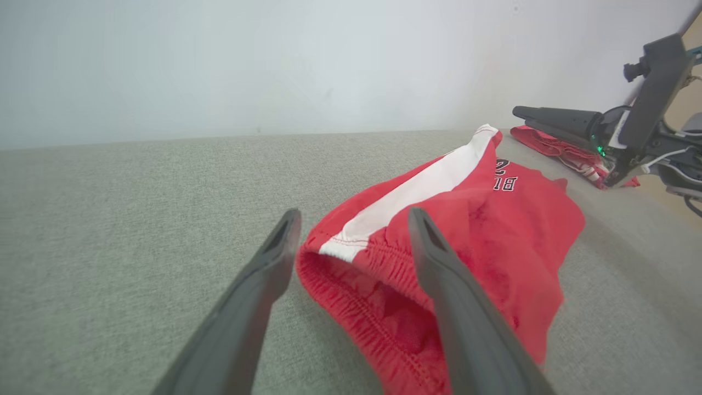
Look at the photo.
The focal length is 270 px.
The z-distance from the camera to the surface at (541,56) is 63.9cm.
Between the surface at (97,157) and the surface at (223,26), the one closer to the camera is the surface at (97,157).
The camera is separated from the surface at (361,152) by 33.9cm.
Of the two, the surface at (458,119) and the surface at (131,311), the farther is the surface at (458,119).
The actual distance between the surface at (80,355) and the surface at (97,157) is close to 18.9cm.
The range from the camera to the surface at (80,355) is 11.7cm.
